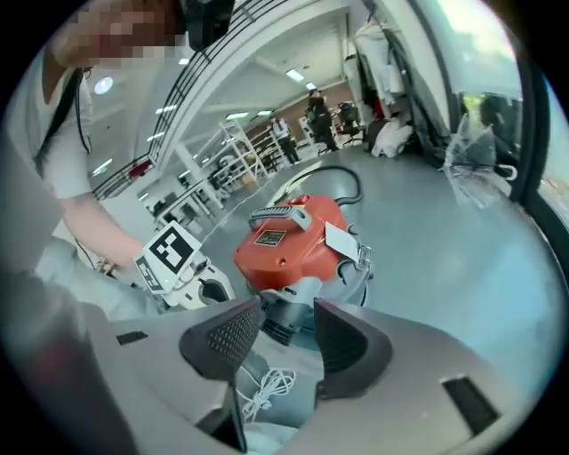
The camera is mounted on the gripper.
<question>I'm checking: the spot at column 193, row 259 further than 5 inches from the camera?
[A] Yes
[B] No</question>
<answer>A</answer>
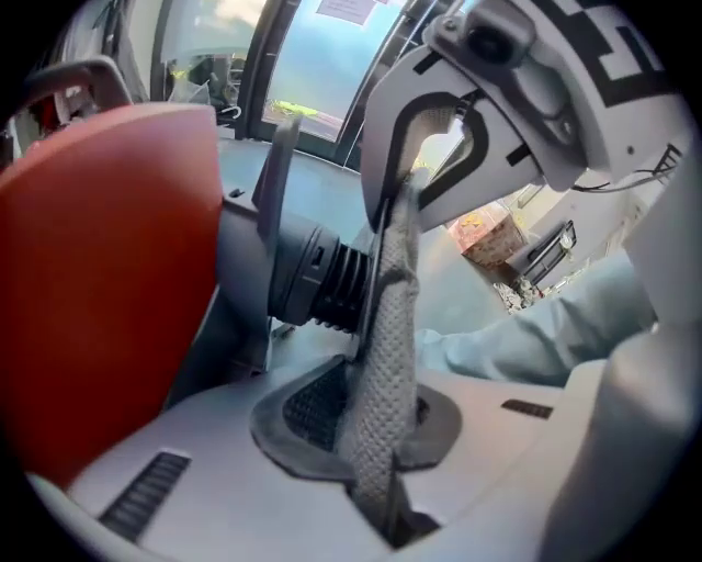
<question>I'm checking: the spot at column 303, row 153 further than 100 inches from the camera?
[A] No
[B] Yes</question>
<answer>A</answer>
